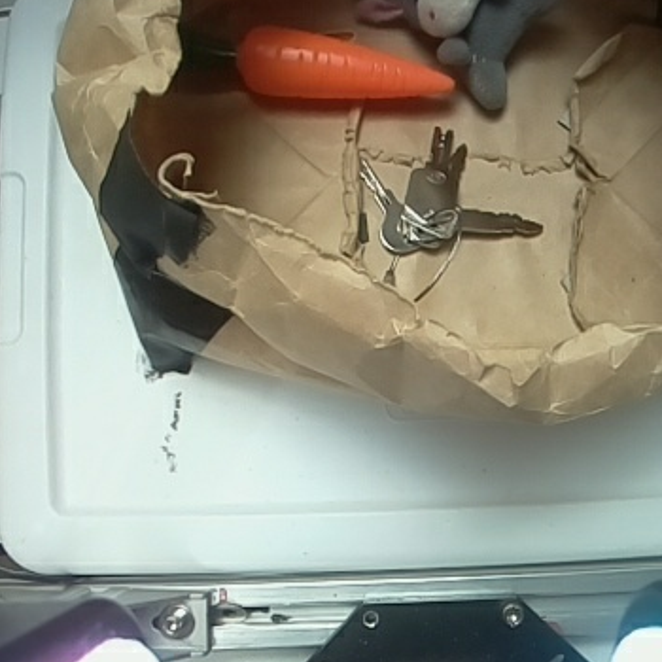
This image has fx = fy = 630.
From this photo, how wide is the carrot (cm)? 2.4 cm
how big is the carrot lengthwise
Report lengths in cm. 9.4 cm
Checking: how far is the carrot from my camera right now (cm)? 26.9 cm
